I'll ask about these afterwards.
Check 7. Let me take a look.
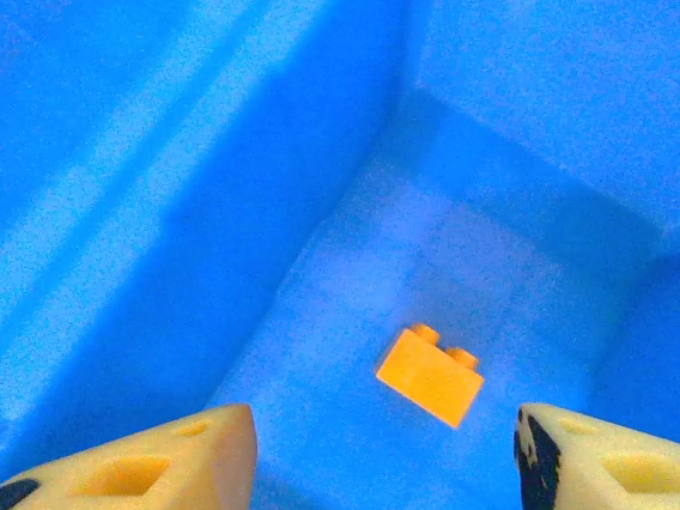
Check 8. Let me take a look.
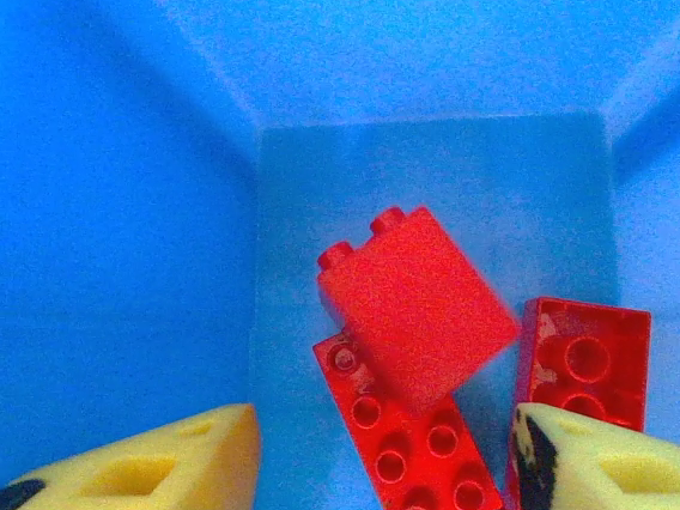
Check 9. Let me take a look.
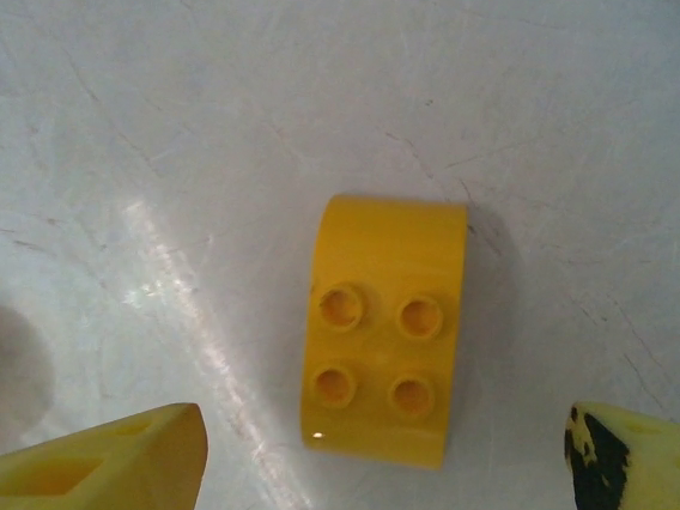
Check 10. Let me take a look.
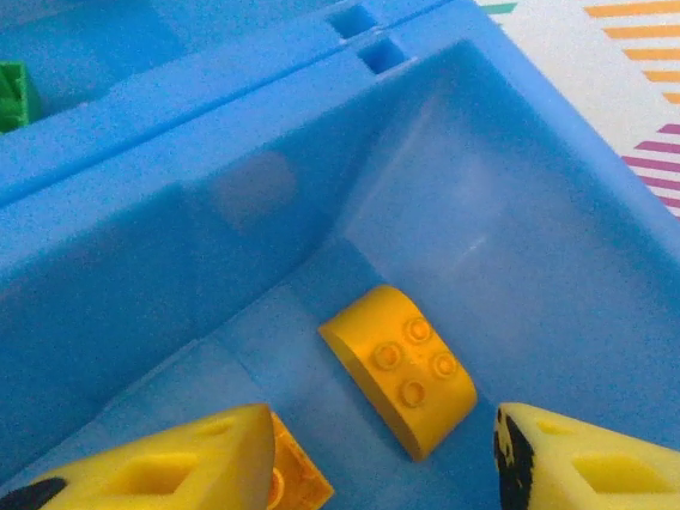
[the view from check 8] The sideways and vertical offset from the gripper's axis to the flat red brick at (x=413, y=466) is 1 centimeter to the right and 4 centimeters down.
